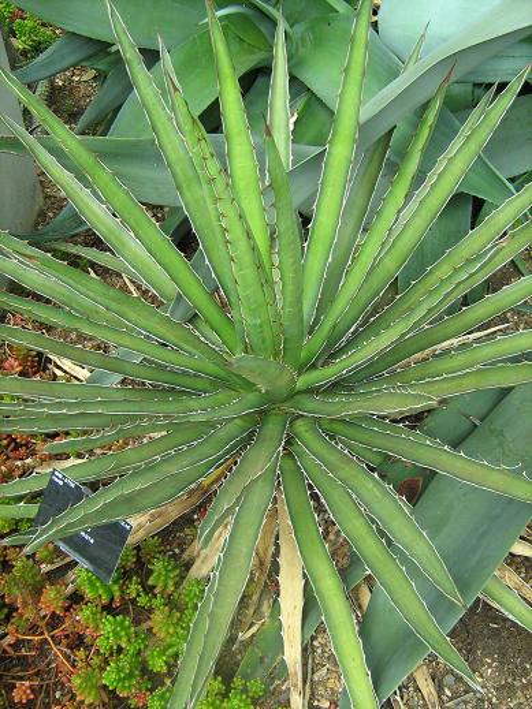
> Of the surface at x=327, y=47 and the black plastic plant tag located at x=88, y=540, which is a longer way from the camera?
The surface at x=327, y=47
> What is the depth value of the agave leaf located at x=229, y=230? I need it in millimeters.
About 1056 millimeters
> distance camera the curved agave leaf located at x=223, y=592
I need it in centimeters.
About 109.8 centimeters
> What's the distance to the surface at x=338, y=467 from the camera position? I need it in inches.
About 45.0 inches
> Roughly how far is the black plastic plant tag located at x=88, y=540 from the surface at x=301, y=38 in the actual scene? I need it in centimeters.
About 68.5 centimeters
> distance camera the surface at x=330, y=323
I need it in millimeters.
About 1185 millimeters
